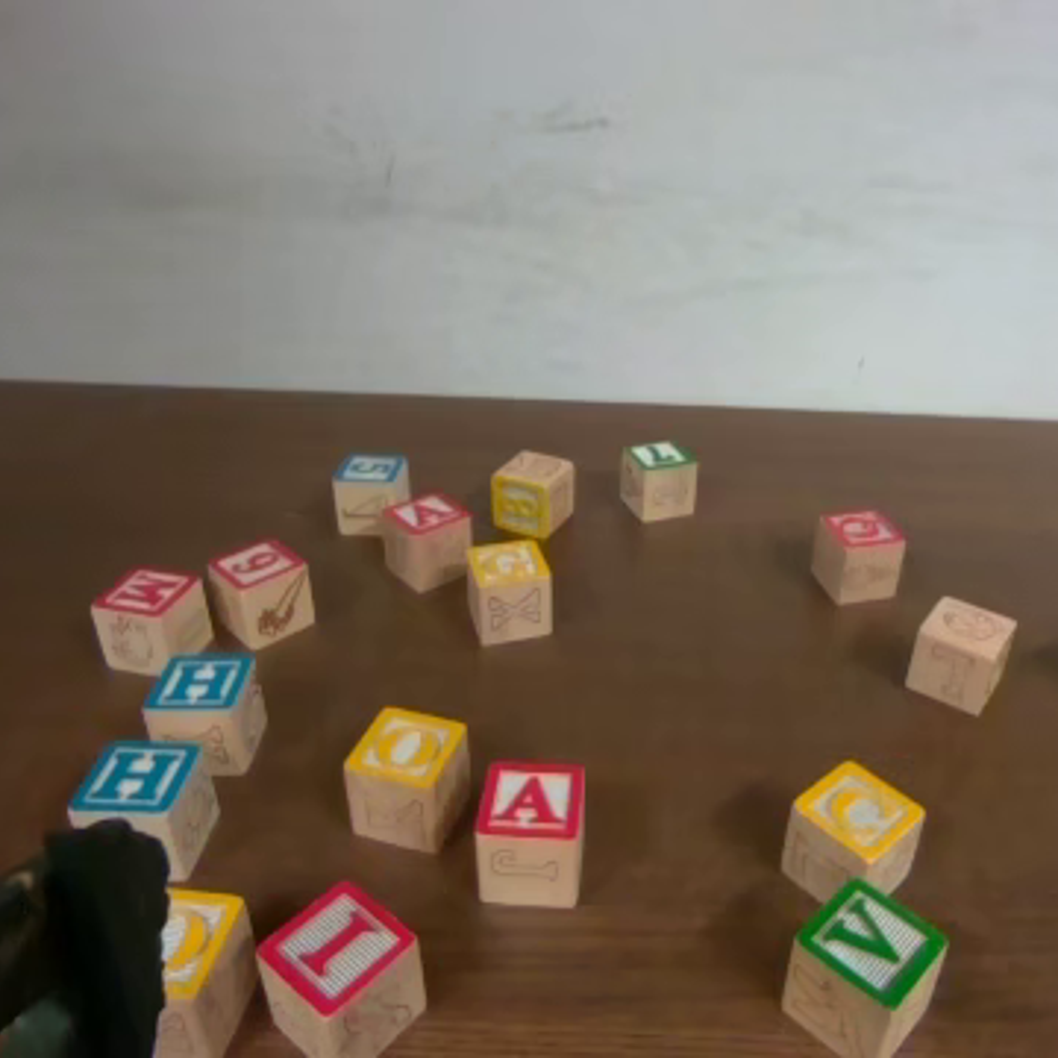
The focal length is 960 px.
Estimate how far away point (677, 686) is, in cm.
38.5
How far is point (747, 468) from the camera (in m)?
0.556
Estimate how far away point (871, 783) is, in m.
0.299
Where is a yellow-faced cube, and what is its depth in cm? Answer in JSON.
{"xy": [856, 821], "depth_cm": 28.6}
